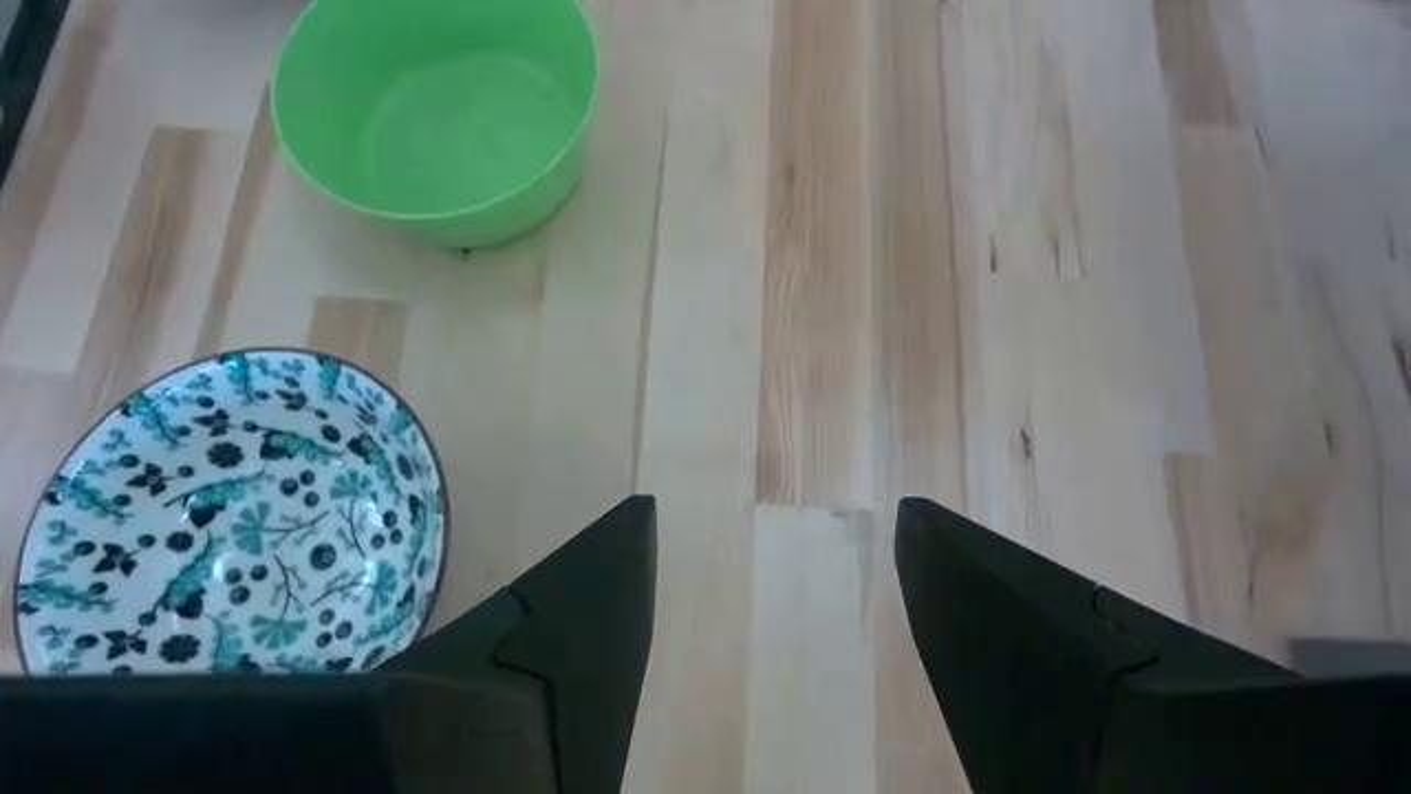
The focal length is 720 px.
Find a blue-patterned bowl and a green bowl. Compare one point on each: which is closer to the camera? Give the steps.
Blue-patterned bowl: pixel (237, 537), depth: about 24.3 cm
Green bowl: pixel (433, 91), depth: about 30.5 cm
Comparison: 24.3 < 30.5
Closer to the camera: blue-patterned bowl
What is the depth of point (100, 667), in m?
0.20
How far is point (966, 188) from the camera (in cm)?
29.9
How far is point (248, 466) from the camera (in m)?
0.24
